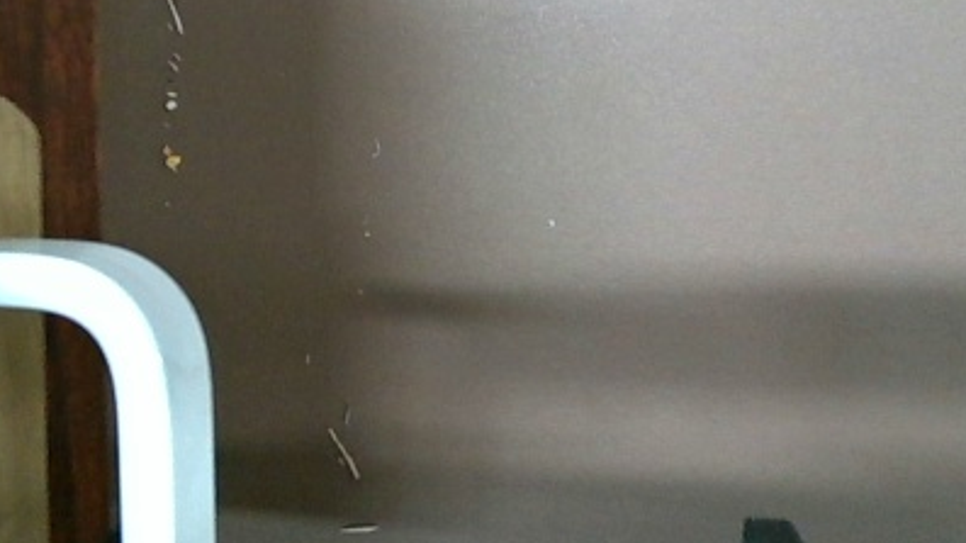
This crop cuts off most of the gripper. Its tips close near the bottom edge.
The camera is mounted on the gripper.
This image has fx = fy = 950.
Need the left-right offset of the white U-shaped bar handle at 132,305 wrt the fingertips. In cm, please.
Answer: left: 4.0 cm
Vertically, in the gripper's view, how far is the white U-shaped bar handle at 132,305 from the jaws' center line? In cm, please.
Answer: up: 5.0 cm
How far is the white U-shaped bar handle at 132,305 from me, looking through this camera? In cm, please.
Answer: 11.9 cm
